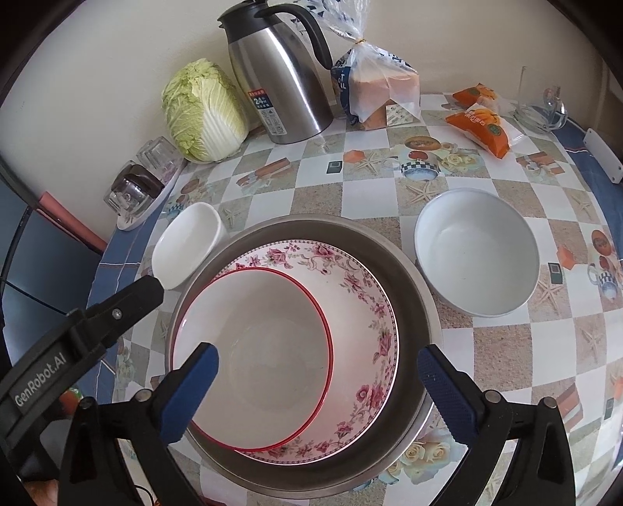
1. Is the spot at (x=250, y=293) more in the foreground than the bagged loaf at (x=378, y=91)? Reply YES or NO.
YES
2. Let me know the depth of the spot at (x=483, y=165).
23.9 cm
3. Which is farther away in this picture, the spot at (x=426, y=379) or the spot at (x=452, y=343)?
the spot at (x=452, y=343)
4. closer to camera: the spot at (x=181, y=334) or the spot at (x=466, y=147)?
the spot at (x=181, y=334)
